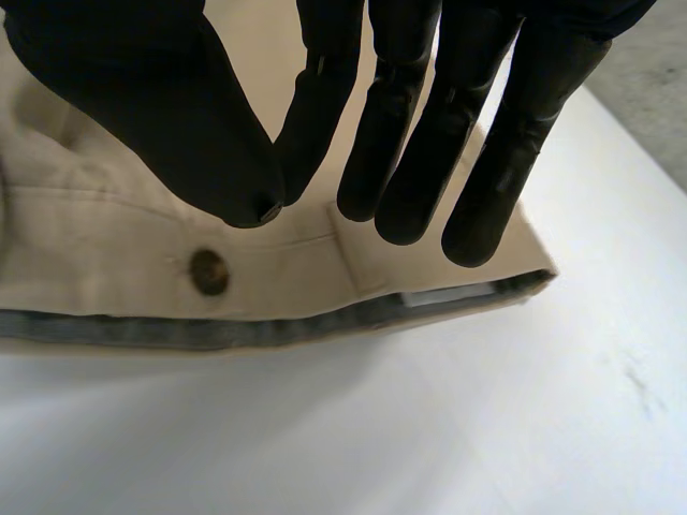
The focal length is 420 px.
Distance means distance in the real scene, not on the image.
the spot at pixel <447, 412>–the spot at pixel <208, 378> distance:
0.12 metres
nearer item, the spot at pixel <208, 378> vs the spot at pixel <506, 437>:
the spot at pixel <208, 378>
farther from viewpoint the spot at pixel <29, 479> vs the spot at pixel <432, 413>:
the spot at pixel <432, 413>
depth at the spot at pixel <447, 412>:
0.22 metres
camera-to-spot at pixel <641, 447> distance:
0.26 metres
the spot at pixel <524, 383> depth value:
0.25 metres
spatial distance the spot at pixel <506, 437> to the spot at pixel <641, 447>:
0.11 metres
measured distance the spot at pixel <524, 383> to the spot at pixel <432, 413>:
0.07 metres
